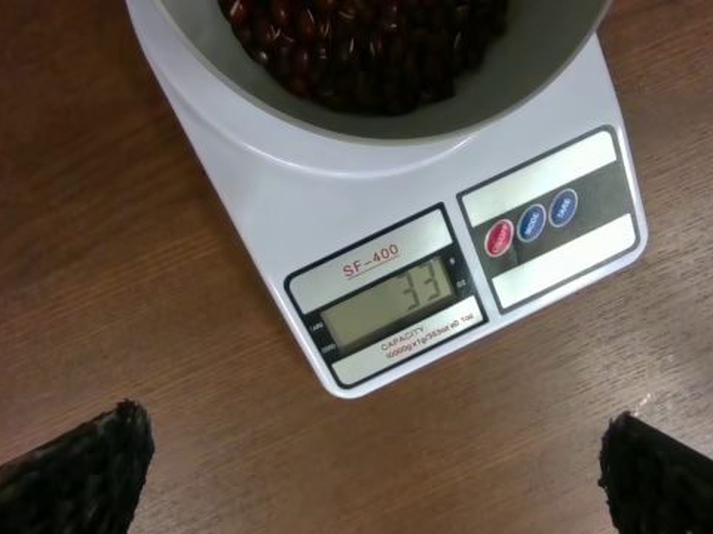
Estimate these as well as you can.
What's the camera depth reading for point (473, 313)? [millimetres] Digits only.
199

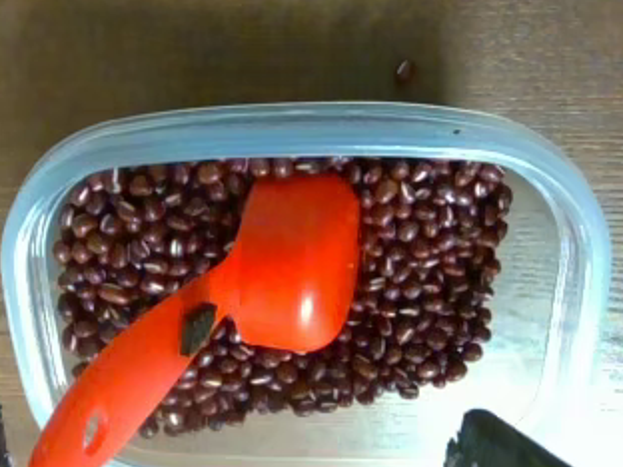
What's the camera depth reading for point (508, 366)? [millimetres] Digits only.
273

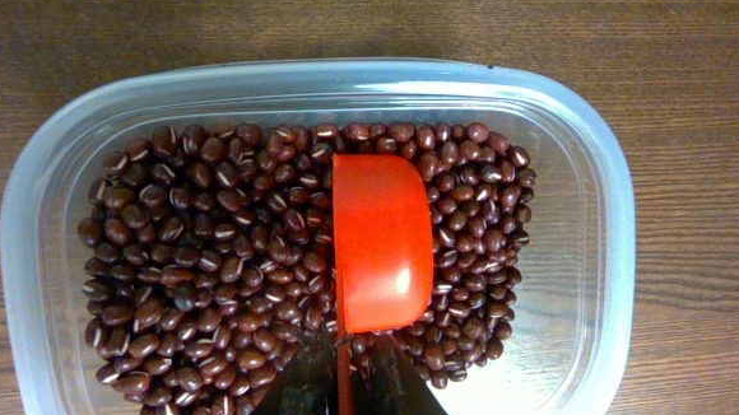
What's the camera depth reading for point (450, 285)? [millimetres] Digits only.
143

